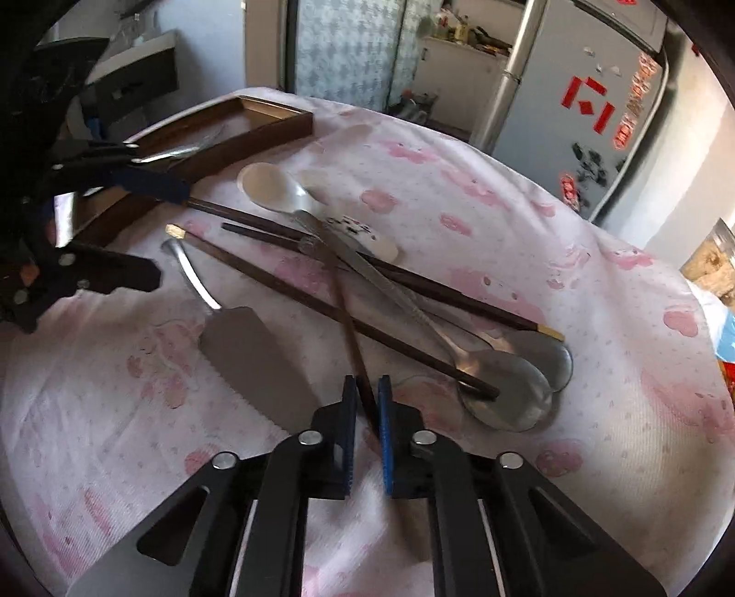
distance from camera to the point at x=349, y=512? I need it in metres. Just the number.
0.097
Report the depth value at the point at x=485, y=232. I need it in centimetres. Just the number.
20.7
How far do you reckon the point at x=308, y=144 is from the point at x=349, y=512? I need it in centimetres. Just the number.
30.7
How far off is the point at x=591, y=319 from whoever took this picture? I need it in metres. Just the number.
0.127
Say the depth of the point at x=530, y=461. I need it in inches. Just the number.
4.3
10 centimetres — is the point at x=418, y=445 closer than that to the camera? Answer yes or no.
Yes.
